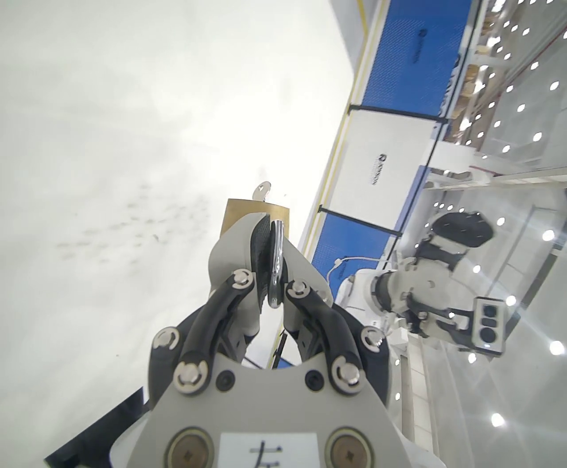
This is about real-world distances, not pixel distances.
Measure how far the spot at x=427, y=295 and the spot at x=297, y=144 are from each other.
About 32.8 centimeters.
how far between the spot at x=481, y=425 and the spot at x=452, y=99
About 513.7 centimeters.
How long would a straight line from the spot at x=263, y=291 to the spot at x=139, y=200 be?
About 14.4 centimeters.
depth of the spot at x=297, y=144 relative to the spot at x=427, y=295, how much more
About 17.3 centimeters.
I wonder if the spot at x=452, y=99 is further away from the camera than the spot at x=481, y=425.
No.
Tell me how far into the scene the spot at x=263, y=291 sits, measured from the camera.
About 11.2 centimeters.
